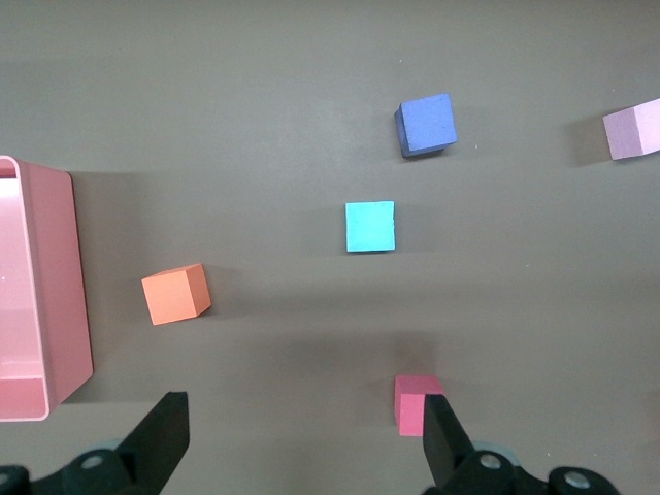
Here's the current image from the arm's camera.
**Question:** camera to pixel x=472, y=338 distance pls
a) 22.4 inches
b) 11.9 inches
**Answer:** a

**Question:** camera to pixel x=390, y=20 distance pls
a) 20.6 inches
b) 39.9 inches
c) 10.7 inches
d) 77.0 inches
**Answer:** a

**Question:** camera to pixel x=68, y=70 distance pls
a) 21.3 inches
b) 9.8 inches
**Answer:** a

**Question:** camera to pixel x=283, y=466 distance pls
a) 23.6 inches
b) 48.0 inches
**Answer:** a

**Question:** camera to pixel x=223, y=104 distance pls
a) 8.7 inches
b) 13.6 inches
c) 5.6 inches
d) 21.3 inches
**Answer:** d

